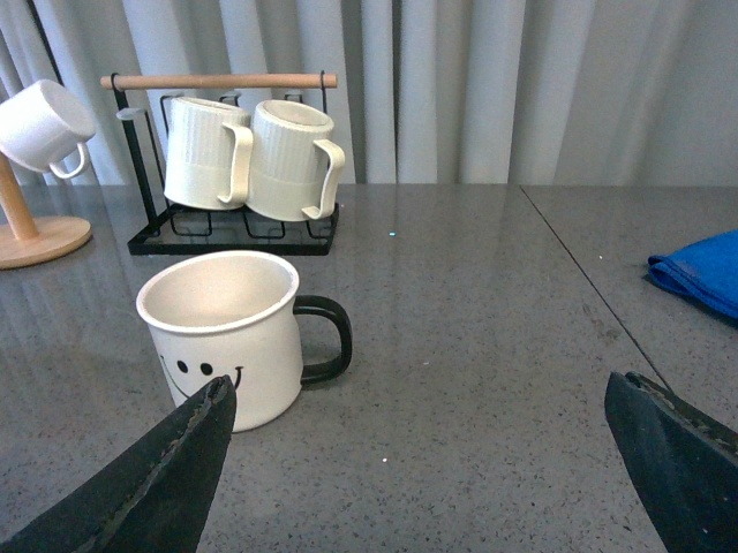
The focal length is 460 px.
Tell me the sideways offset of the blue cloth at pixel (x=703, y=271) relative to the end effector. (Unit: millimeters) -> right: 300 mm
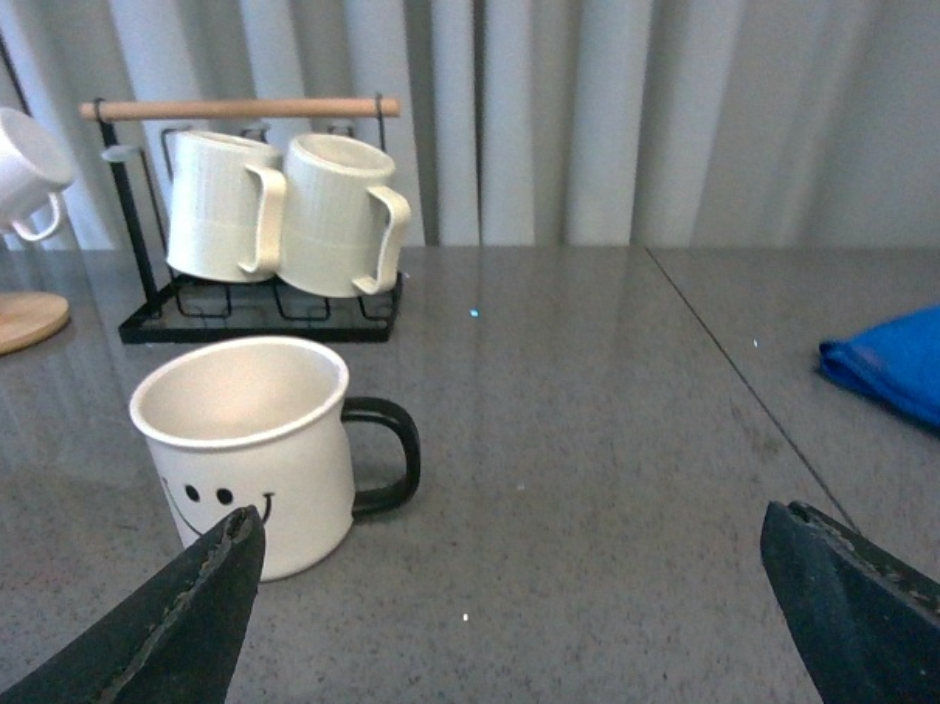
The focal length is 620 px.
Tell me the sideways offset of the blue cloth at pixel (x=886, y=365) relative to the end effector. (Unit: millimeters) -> right: 295 mm
